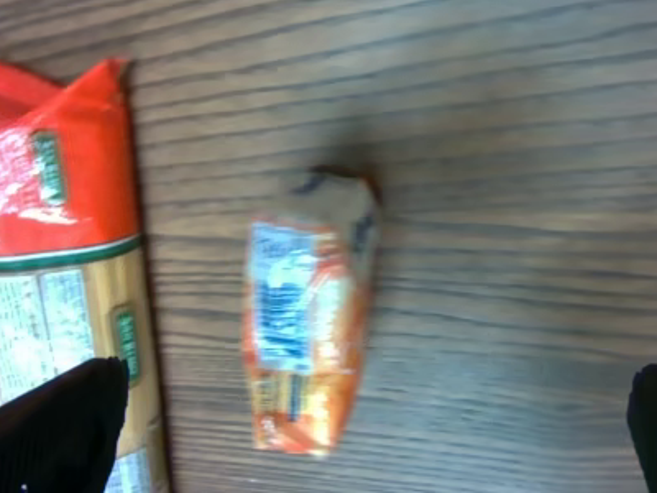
### Would a robot that believes the pasta packet @ (15,165) is further right than the small orange packet @ (314,235) in this view be mistaken?
yes

### Turning the image 90 degrees counterclockwise, in which half would the pasta packet @ (15,165) land, bottom or top?
bottom

